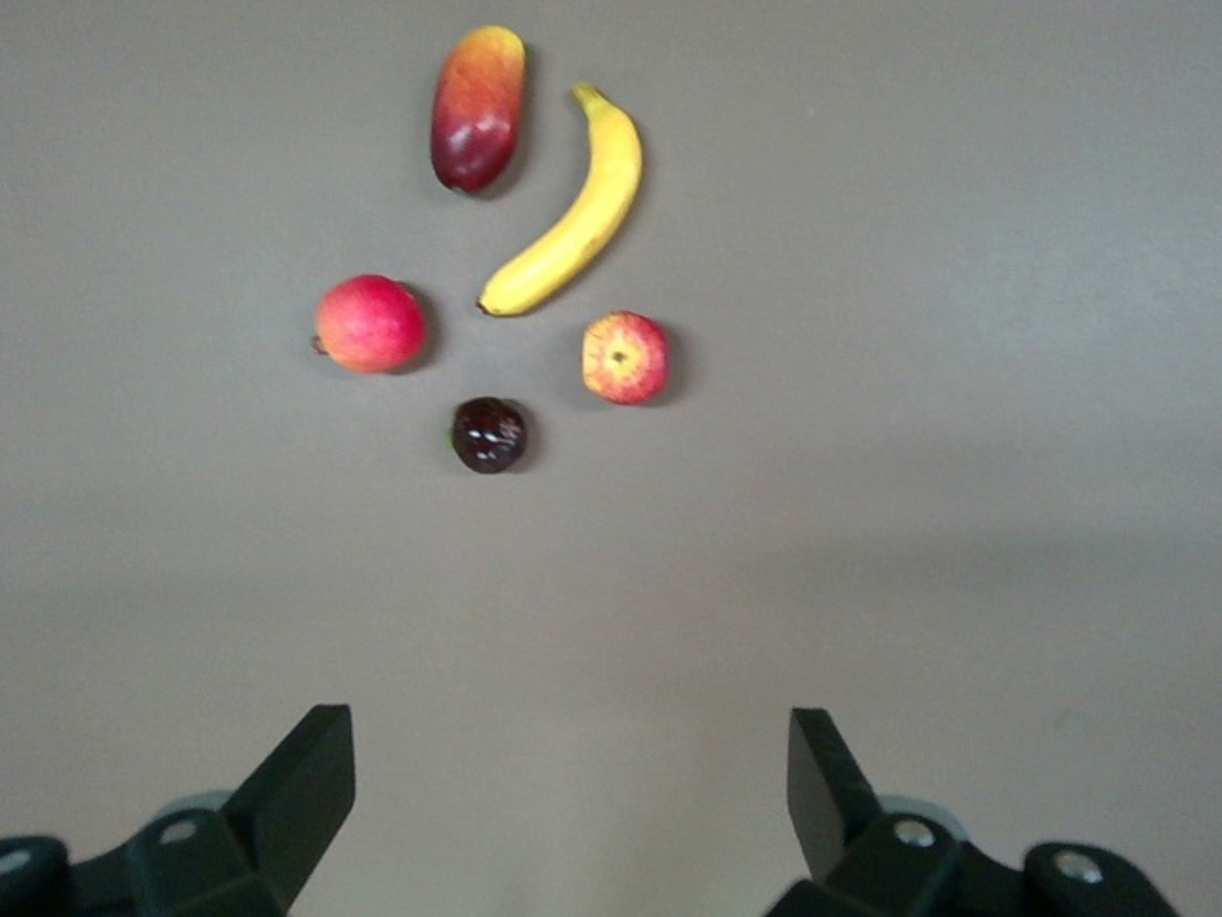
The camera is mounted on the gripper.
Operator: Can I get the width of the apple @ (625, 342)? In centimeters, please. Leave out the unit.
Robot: 6.1
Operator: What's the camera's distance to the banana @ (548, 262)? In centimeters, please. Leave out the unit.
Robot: 55.9
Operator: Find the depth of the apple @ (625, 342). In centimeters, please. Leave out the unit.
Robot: 53.4
